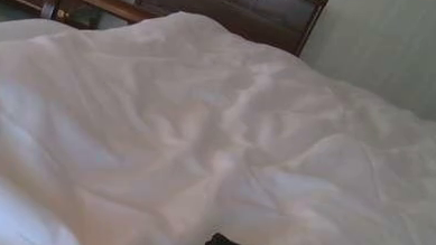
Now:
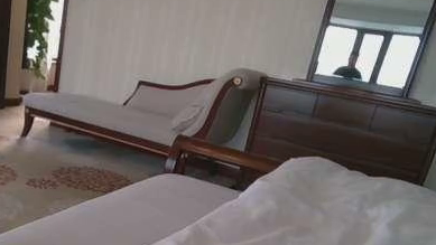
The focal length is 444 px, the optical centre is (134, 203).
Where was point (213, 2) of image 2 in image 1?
out of view
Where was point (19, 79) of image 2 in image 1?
out of view
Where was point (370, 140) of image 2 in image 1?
[252, 21]
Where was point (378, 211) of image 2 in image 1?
[260, 67]
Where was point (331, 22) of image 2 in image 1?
out of view
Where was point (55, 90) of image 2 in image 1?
out of view
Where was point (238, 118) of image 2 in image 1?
out of view
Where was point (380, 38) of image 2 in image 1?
out of view
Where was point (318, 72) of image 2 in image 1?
out of view
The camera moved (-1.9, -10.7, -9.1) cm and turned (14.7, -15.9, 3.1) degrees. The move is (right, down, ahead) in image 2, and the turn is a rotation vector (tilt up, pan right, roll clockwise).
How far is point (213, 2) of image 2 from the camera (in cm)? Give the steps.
In image 1: out of view, so can't triangulate
Depth by eye ≈ 355.5 cm
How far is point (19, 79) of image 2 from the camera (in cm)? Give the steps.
In image 1: out of view, so can't triangulate
Depth by eye ≈ 508.0 cm
